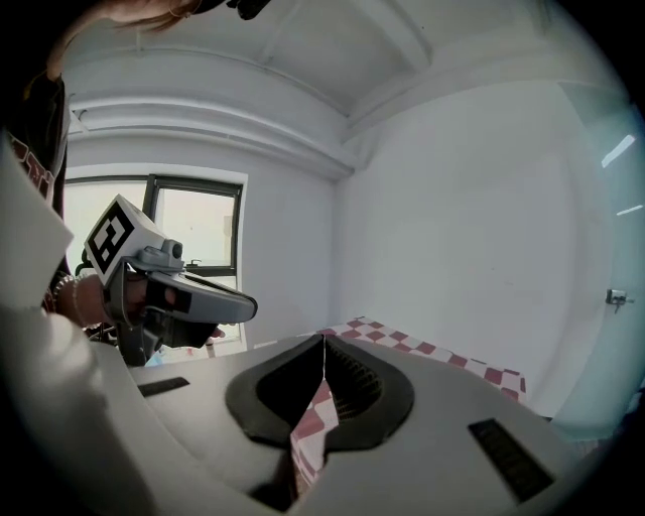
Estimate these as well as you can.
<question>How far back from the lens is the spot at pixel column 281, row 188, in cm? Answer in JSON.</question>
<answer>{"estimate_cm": 140.3}</answer>
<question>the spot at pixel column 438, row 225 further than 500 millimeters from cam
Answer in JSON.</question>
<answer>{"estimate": true}</answer>
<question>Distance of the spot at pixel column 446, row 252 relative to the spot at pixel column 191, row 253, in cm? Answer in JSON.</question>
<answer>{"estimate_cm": 215.4}</answer>
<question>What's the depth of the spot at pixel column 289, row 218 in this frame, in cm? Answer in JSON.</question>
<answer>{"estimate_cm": 149.2}</answer>
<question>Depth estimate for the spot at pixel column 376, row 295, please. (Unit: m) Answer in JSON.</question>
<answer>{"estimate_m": 1.362}</answer>
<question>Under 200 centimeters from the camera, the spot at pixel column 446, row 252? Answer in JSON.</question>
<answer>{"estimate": true}</answer>
